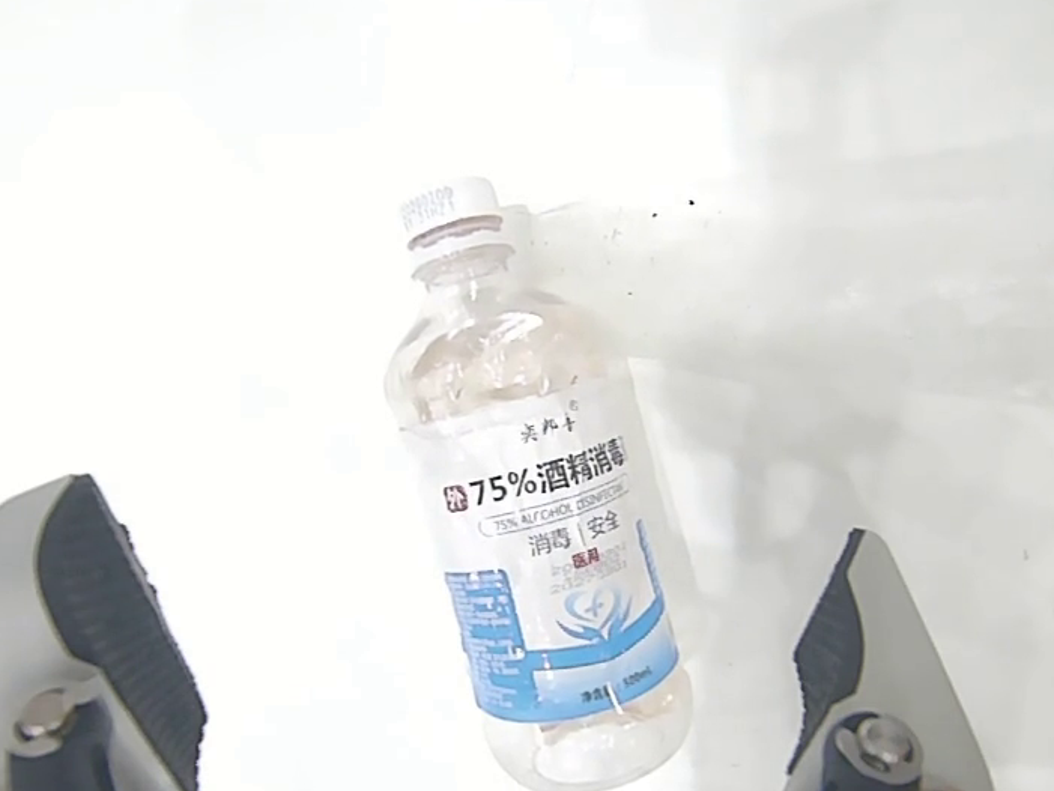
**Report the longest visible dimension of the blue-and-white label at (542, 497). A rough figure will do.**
3 inches

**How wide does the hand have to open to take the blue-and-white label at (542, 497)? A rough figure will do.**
2 inches

